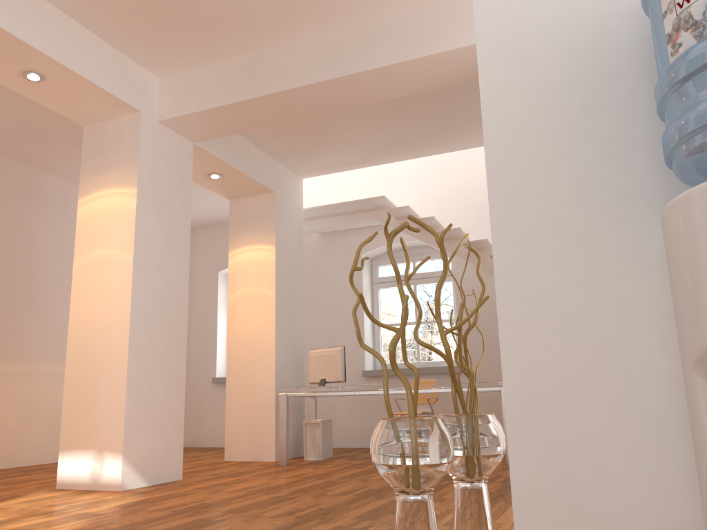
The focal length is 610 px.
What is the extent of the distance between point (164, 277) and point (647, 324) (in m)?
4.44

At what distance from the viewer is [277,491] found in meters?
4.20

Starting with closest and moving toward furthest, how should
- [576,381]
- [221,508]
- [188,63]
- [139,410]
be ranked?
[576,381]
[221,508]
[139,410]
[188,63]

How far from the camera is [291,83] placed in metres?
4.80

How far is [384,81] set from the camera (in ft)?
15.5

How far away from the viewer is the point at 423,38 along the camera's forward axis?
4419 millimetres

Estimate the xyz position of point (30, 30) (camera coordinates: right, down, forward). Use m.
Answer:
(-2.19, -1.58, 4.14)

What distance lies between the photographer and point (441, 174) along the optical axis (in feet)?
27.6

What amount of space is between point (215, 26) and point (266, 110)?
781mm

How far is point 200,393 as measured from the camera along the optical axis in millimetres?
9241

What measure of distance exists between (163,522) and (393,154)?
4955 mm

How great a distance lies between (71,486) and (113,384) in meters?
0.82

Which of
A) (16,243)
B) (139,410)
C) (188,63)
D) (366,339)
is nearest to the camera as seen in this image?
(139,410)

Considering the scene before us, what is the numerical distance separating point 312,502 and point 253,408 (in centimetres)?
308

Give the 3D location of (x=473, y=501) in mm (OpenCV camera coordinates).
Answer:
(313, 615, 1592)

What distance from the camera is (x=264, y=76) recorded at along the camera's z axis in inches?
193

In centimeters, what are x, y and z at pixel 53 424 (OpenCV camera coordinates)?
(-347, 184, 709)

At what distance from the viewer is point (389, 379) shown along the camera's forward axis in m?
8.13

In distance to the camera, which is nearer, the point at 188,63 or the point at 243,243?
the point at 188,63

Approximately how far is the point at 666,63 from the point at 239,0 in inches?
152

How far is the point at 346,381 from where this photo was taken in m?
8.36

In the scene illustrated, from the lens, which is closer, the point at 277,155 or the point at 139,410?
the point at 139,410

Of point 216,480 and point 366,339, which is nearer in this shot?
point 216,480
